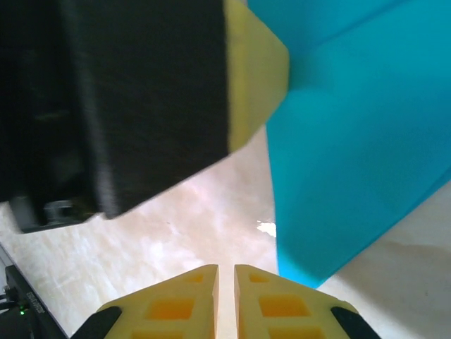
[request] Whether the teal-blue paper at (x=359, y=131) is to the gripper's right.
1: Yes
2: No
[reply] 1
